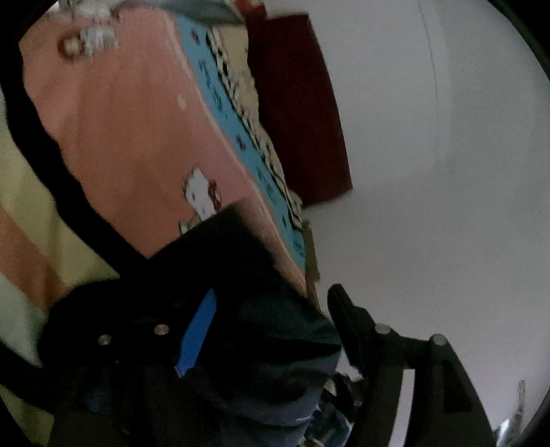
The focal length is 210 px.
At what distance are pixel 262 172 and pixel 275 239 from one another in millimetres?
342

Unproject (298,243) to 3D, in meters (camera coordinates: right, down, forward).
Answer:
(0.168, 0.078, 1.391)

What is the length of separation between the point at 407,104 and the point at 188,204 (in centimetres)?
177.7

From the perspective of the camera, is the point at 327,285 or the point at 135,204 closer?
the point at 135,204

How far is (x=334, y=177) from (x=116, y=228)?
5.473ft

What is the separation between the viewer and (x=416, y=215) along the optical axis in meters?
1.375

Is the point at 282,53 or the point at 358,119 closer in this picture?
the point at 282,53

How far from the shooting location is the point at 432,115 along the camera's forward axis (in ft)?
3.998

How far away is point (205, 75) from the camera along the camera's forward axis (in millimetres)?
578

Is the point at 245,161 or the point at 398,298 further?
the point at 398,298

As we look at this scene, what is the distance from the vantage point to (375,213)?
1547 millimetres

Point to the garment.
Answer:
(275,309)

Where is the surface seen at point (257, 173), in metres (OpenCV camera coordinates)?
(-0.071, -0.268, 0.947)

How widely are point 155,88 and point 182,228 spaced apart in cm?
28.6

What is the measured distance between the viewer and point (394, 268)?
3.937ft

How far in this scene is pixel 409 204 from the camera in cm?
146.7

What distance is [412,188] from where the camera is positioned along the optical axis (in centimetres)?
155.6

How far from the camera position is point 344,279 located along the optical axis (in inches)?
51.12
